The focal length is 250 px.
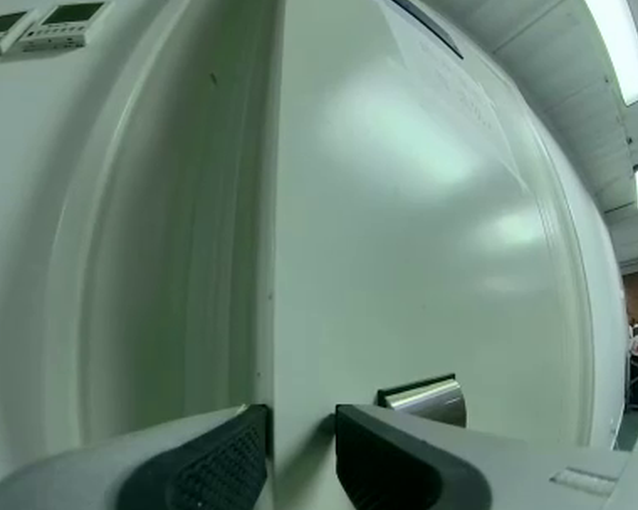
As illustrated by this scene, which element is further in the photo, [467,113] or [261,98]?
[467,113]

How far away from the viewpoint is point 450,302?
0.164 meters

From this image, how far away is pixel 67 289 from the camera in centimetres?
9.9

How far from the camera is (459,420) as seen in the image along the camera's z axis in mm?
137

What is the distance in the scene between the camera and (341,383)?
10.3cm

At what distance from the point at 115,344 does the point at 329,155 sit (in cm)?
15.7

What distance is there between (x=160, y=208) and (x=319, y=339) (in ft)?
0.406

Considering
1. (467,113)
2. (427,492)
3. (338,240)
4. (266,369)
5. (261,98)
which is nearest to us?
(427,492)

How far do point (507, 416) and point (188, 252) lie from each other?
1.020ft

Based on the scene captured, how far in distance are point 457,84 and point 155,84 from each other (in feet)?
1.324

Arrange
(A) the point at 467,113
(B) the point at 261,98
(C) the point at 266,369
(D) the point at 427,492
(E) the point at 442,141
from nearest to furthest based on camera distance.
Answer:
(D) the point at 427,492 < (C) the point at 266,369 < (B) the point at 261,98 < (E) the point at 442,141 < (A) the point at 467,113

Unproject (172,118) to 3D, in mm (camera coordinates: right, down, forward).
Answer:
(-106, -105, 160)

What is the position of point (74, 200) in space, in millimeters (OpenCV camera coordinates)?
(-144, -37, 112)

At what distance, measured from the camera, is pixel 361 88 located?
0.584 ft

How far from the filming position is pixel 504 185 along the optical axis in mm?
309

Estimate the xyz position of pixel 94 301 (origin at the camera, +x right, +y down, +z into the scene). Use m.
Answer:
(-0.121, 0.022, 0.105)

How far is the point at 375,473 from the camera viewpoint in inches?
2.78

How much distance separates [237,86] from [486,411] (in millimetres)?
336

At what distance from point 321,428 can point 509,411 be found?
0.216m

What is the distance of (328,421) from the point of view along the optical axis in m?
0.108

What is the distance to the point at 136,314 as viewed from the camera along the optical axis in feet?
0.380

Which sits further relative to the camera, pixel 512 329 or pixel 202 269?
pixel 512 329

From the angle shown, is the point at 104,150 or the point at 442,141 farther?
the point at 442,141
